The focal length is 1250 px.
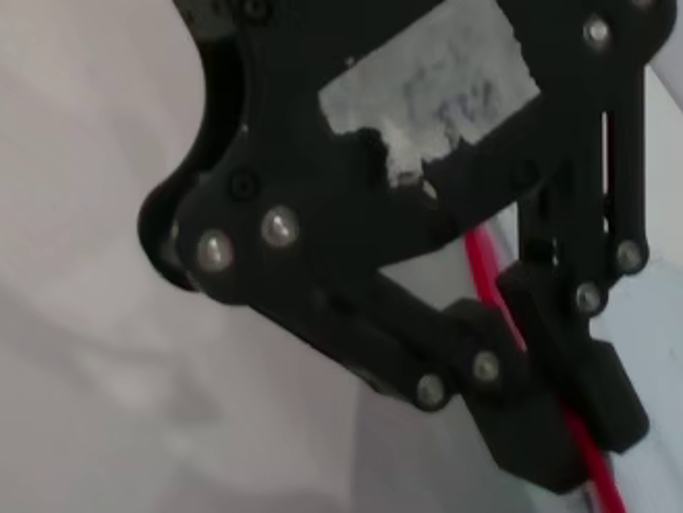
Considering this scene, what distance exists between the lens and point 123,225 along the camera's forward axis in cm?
33.1

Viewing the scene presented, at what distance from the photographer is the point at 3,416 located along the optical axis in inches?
11.23

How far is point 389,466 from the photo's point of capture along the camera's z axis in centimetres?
32.8

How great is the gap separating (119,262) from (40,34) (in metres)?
0.077

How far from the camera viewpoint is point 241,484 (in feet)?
0.998

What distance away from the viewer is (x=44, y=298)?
308mm

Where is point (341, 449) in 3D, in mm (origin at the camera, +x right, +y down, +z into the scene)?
(0, 50, 324)

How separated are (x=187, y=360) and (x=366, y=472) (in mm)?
54

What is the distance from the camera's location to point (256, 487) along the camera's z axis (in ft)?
1.004

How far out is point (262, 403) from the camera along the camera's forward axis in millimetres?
320

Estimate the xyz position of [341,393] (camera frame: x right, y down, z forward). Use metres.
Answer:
(0.000, 0.037, 0.335)

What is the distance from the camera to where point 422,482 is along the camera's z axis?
329 millimetres

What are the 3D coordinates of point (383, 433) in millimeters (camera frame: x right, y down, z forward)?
(11, 47, 333)

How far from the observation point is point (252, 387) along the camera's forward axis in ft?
1.054

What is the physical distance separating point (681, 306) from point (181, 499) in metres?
0.204
